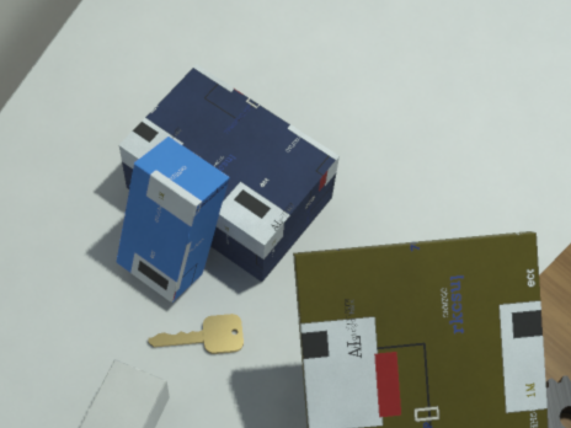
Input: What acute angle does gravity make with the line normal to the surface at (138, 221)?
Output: 72°
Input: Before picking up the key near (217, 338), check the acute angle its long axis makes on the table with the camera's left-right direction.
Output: 7°
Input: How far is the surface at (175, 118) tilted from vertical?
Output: 90°
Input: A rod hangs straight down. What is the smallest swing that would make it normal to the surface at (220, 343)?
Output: 0°
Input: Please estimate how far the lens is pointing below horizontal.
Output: 62°
